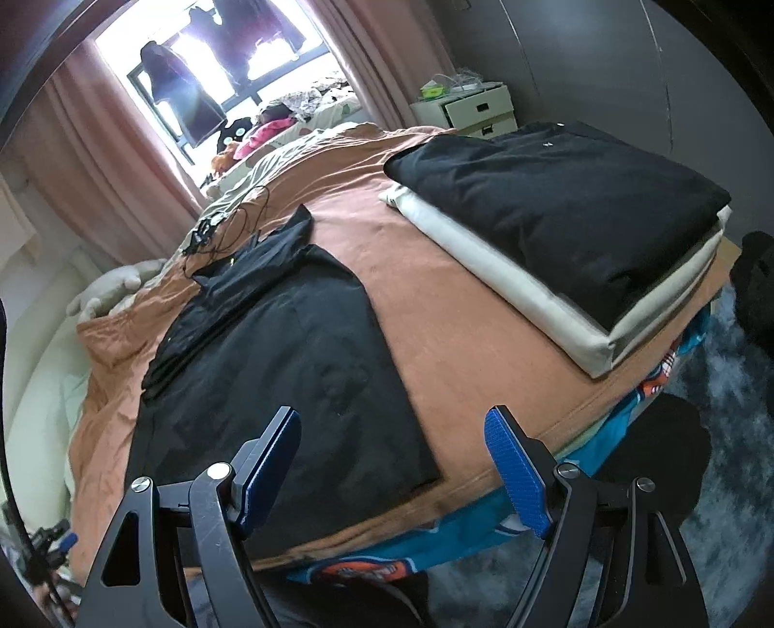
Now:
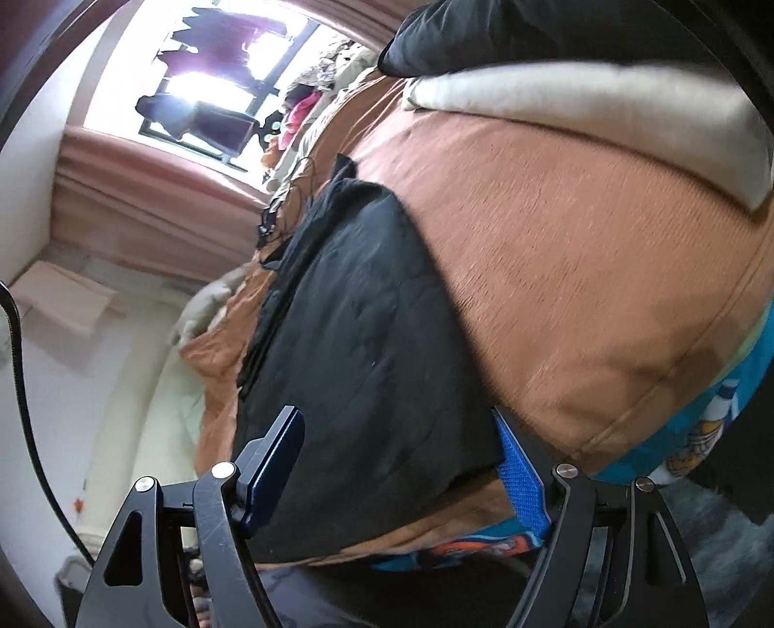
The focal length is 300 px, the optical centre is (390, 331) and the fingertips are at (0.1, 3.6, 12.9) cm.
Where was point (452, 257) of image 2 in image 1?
[405, 357]
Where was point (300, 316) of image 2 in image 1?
[242, 350]
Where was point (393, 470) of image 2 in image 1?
[359, 486]
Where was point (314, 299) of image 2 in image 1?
[264, 342]
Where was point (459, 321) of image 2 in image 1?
[408, 400]
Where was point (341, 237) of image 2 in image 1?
[300, 295]
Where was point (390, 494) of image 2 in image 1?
[355, 502]
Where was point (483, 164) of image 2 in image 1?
[440, 297]
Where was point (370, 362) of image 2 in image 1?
[334, 413]
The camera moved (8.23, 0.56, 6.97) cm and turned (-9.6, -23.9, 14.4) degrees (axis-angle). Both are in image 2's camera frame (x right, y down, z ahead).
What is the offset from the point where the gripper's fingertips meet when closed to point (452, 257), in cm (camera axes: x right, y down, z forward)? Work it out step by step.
In image 1: (405, 357)
Lens distortion: small
Without the rotation = (405, 357) rotated by (9.6, 23.9, -14.4) degrees = (541, 284)
Shift in x = 541 - 452 = 89 px
Pixels from centre = 541 - 390 = 151 px
Depth = (focal length × move right - pixels from centre × move ahead) / shift = (300 × 8.23 - 151 × 6.97) / 89 = (2469 - 1052.47) / 89 = 1416.53 / 89 = 15.9 cm
Right of the camera ≈ 3.4 cm
Down from the camera ≈ -4.1 cm
Offset = (right, down, depth) - fingertips = (3.4, -4.1, 15.9) - (0.1, 3.6, 12.9) = (3.3, -7.7, 3.0) cm
Is that point where the fingertips would close? no
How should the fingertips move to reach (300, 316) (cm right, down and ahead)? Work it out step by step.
In image 1: (242, 350)
Lens distortion: too large to triangulate
Depth by eye ≈ 35.3 cm
Right of the camera ≈ -11.0 cm
Down from the camera ≈ -1.9 cm
Offset = (right, down, depth) - fingertips = (-11.0, -1.9, 35.3) - (0.1, 3.6, 12.9) = (-11.1, -5.5, 22.4) cm
Is that point where the fingertips would close? no
